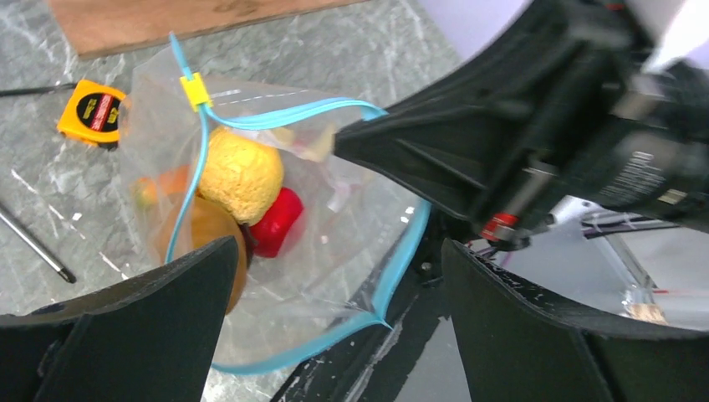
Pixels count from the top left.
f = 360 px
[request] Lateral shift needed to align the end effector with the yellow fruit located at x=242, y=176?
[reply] 8.0 centimeters to the left.
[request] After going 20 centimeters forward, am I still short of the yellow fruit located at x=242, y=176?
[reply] No.
